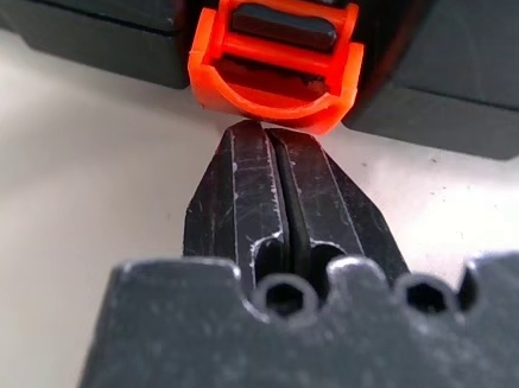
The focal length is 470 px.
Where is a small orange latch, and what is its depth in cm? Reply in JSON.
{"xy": [244, 74], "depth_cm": 8.4}
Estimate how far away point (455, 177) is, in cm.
10.5
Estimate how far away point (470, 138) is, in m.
0.09
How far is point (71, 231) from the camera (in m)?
0.10
